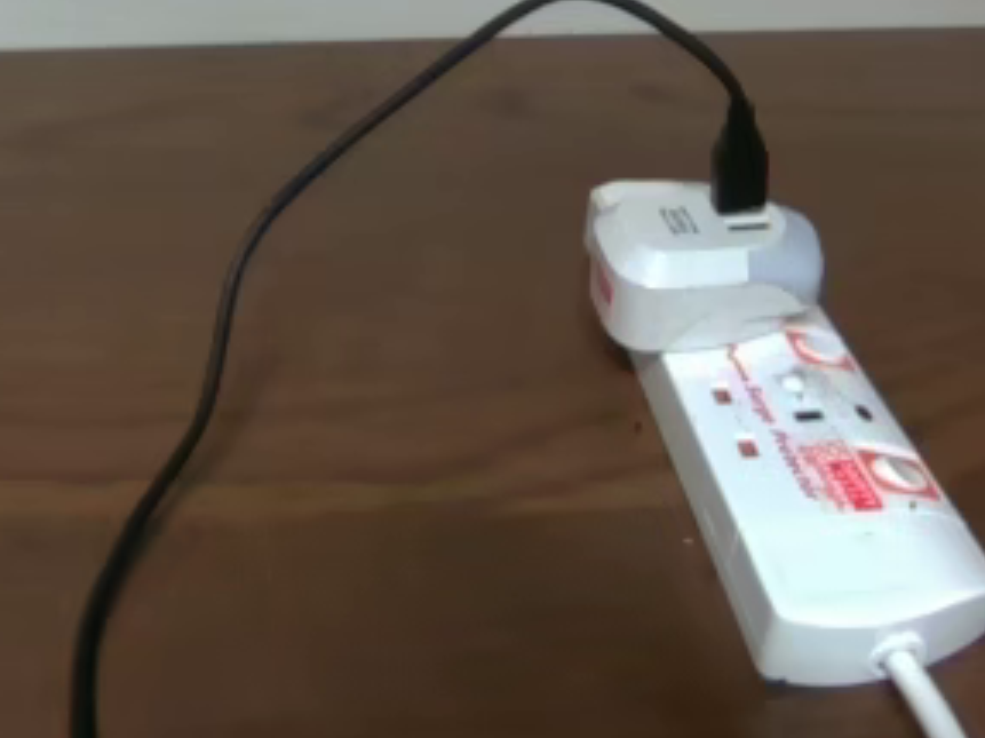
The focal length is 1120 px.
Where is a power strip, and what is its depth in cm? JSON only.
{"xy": [859, 578], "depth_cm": 27.4}
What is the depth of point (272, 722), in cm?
26.8
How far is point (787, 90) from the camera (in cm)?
57.6
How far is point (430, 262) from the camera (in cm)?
43.9
